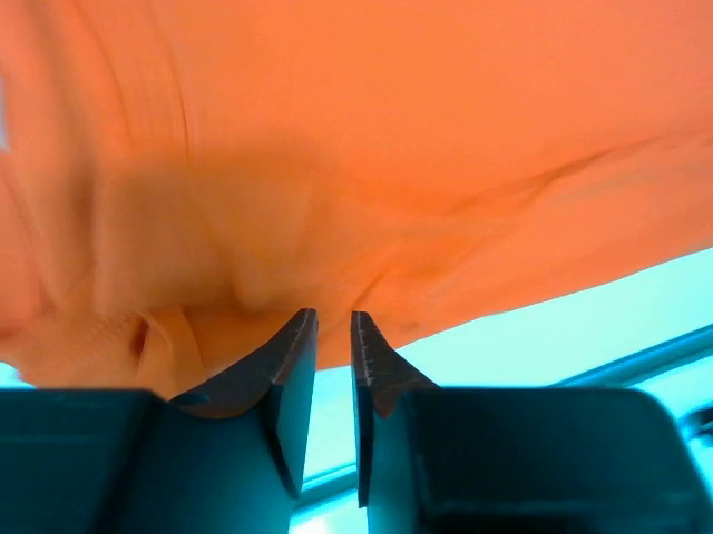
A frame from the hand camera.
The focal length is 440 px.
- estimated depth of the surface at (97,244): 18cm
- farther of the surface at (204,361) and the surface at (390,361): The surface at (204,361)
- closest to lens, the surface at (142,96) or the surface at (330,455): The surface at (142,96)
- the surface at (330,455) ↔ the surface at (390,361) distance: 21cm
- measured depth of the surface at (235,188): 19cm
